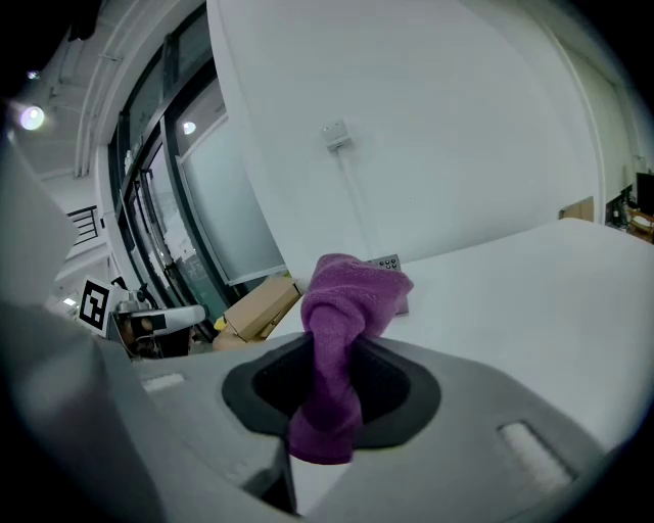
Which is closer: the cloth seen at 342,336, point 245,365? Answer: Point 245,365
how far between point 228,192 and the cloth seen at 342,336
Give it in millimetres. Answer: Approximately 1293mm
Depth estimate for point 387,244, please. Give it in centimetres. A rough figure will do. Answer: Approximately 56cm
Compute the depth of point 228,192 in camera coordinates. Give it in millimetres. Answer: Approximately 981mm
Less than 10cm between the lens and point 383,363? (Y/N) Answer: Y
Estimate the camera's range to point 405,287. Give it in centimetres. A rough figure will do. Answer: Approximately 10cm
